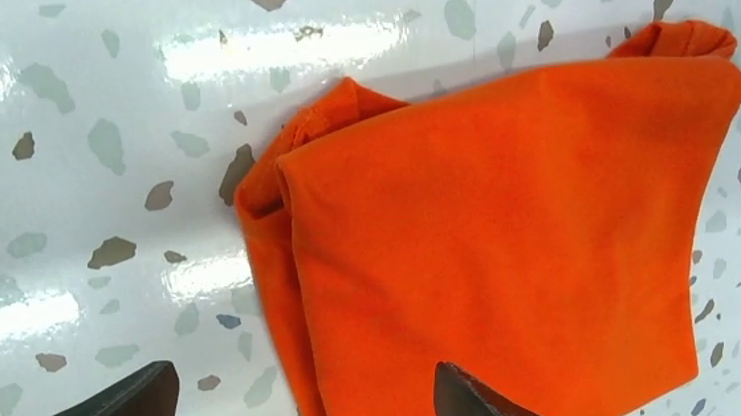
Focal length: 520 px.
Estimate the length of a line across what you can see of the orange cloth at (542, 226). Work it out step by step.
Real span ≈ 22.9 cm
Edges: (272, 335), (715, 158)
Span in the image = √((715 - 272)² + (335 - 158)²) = 477 px
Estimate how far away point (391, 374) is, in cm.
23.8
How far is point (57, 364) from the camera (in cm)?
21.0
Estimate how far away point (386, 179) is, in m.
0.195
